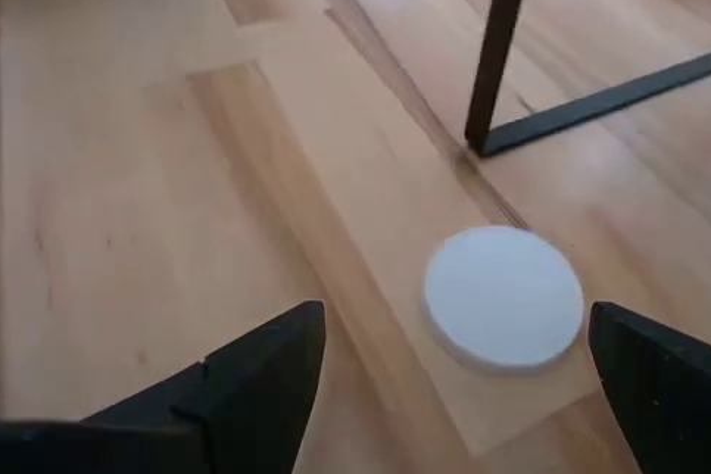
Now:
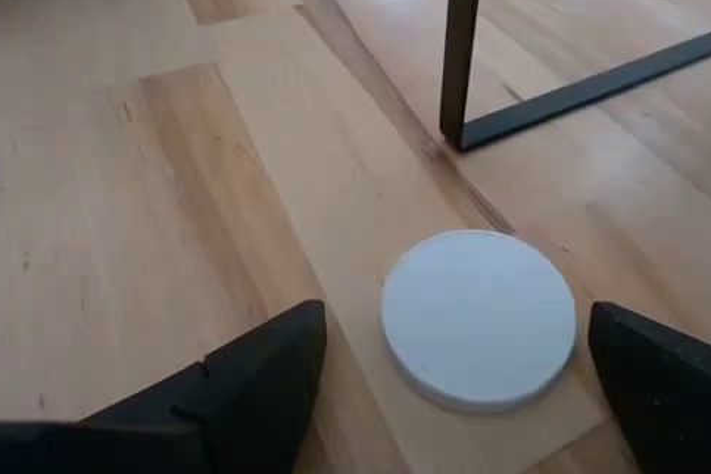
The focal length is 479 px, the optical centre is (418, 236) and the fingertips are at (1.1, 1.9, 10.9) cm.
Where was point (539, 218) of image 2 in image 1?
[550, 218]
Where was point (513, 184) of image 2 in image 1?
[527, 188]
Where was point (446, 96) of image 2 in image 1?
[475, 106]
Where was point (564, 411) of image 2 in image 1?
[573, 373]
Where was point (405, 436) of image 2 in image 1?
[448, 393]
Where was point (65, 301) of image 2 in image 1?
[146, 277]
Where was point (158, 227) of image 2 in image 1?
[221, 212]
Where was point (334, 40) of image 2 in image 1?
[363, 46]
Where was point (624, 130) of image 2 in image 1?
[622, 144]
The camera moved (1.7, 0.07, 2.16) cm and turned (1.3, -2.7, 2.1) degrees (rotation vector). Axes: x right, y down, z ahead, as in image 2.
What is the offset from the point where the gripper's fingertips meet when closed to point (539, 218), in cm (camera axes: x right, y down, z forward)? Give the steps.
In image 1: (550, 218)
Lens distortion: small
Without the rotation = (550, 218) rotated by (-1.3, 2.7, -2.1) degrees = (574, 223)
Parallax in x = 574 − 539 = 35 px
Pixels from centre = 574 − 418 = 156 px
Depth = (focal length × move right − pixels from centre × move ahead) / parallax = (479 × 1.7 − 156 × 2.16) / 35 = (814.3 − 336.96) / 35 = 477.34 / 35 = 13.6 cm
Right of the camera = (x − centre x) × depth / focal length = (539 − 418) × 13.6 / 479 = 3.4 cm
Down from the camera = (y − centre y) × depth / focal length = (218 − 236) × 13.6 / 479 = -0.5 cm
From the fingertips = (right, down, depth) − fingertips = (3.4, -0.5, 13.6) − (1.1, 1.9, 10.9) = (2.3, -2.4, 2.7) cm
Between the fingers? no
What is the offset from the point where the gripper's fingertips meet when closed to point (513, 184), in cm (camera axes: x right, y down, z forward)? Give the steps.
In image 1: (527, 188)
Lens distortion: small
Without the rotation = (527, 188) rotated by (-1.3, 2.7, -2.1) degrees = (549, 194)
Parallax in x = 549 − 513 = 36 px
Pixels from centre = 549 − 418 = 131 px
Depth = (focal length × move right − pixels from centre × move ahead) / parallax = (479 × 1.7 − 131 × 2.16) / 36 = (814.3 − 282.96) / 36 = 531.34 / 36 = 14.8 cm
Right of the camera = (x − centre x) × depth / focal length = (513 − 418) × 14.8 / 479 = 2.9 cm
Down from the camera = (y − centre y) × depth / focal length = (184 − 236) × 14.8 / 479 = -1.6 cm
From the fingertips = (right, down, depth) − fingertips = (2.9, -1.6, 14.8) − (1.1, 1.9, 10.9) = (1.8, -3.5, 3.9) cm
Between the fingers? no
